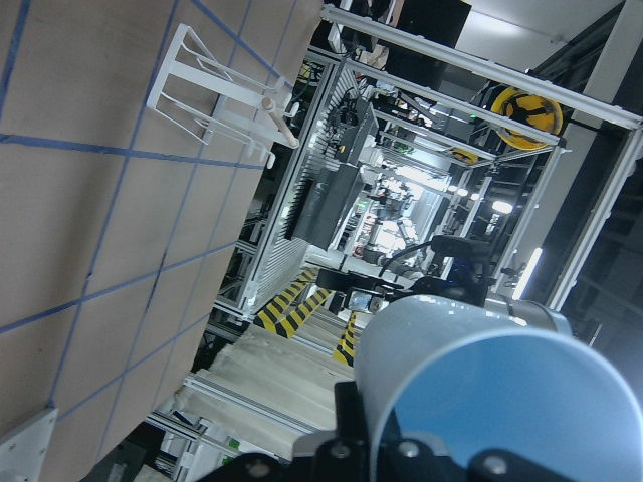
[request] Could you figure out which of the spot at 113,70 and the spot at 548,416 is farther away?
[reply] spot at 113,70
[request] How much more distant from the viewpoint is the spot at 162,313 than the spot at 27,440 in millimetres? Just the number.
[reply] 353
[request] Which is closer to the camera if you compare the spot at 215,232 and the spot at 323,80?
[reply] spot at 215,232
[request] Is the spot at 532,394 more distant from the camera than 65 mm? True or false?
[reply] True
